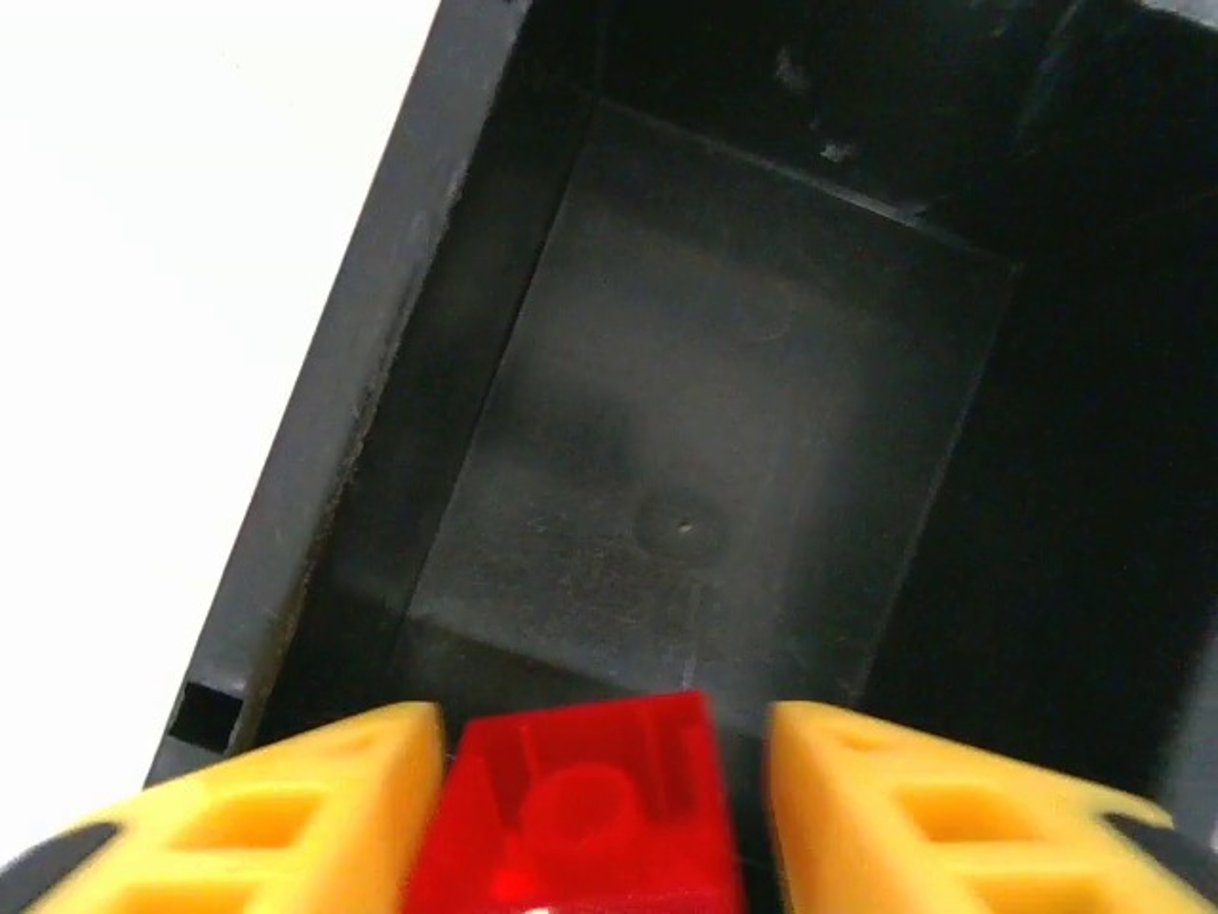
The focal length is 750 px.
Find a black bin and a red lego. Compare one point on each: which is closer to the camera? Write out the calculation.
Black bin: pixel (764, 360), depth ~ 16.0 cm
Red lego: pixel (585, 808), depth ~ 8.1 cm
Depths: 8.1 < 16.0
Answer: red lego
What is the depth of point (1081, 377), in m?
0.13
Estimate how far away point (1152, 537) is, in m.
0.11
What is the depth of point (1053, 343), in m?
0.14
